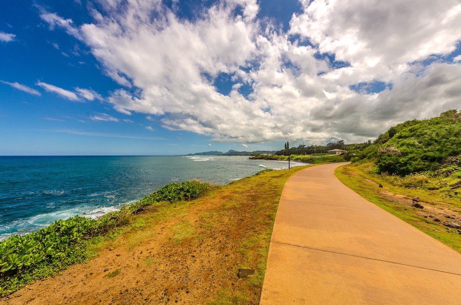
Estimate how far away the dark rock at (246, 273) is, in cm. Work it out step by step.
Opposite edges: (237, 273), (254, 273)
True size ~ 33.3 cm
Size in pixels = 254 - 237 = 17 px
Focal length ~ 160 px
Depth = focal length * true size / size in pixels = 160 * 33.3 / 17 = 313.4 cm
